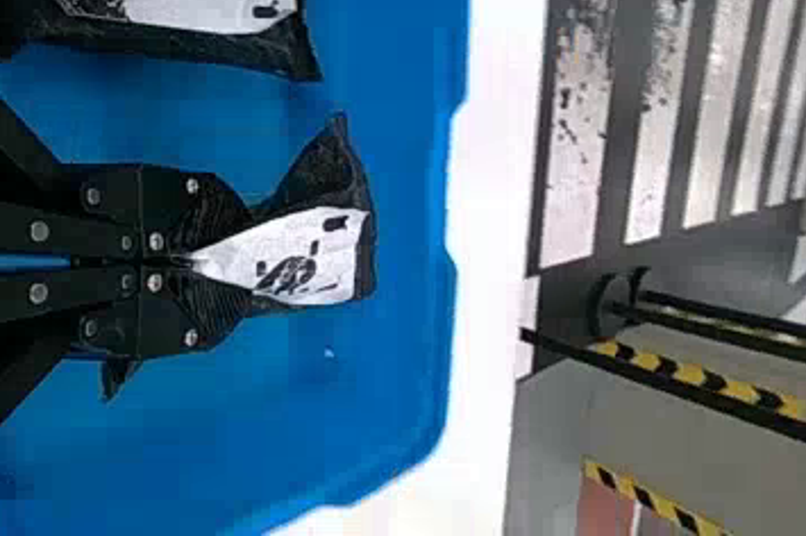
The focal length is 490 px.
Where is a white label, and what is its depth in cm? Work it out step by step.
Location: (287, 257)
Edge pixels: (189, 256), (355, 256)
Size in the image = 355 - 189 = 166 px
True size ≈ 6.0 cm
Distance = focal length × true size / size in the image = 490 × 6.0 / 166 = 17.7 cm
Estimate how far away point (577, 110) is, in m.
1.857
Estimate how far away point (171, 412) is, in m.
0.257
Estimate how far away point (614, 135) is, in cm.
208.4
